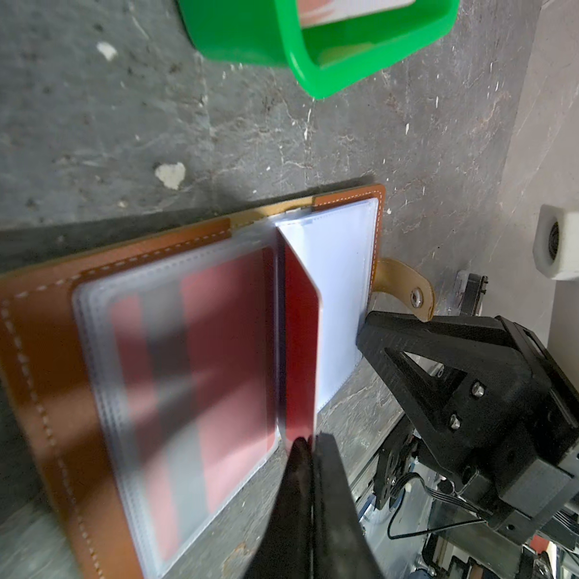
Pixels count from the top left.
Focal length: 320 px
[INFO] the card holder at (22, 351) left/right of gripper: Left.
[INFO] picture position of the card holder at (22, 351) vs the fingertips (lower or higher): Higher.
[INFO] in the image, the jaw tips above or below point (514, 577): Above.
